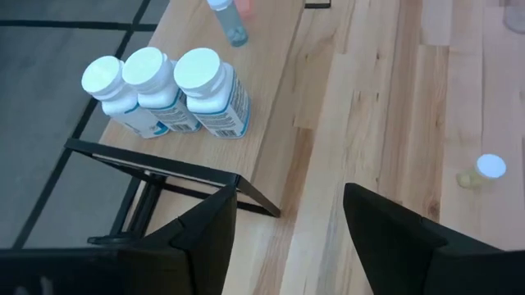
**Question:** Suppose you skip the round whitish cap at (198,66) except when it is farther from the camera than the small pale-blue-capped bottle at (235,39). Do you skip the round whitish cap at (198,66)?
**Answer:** yes

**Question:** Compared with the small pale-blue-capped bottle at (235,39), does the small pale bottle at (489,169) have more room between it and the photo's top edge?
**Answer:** yes

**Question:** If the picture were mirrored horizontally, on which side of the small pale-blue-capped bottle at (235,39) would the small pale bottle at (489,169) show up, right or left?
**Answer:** left

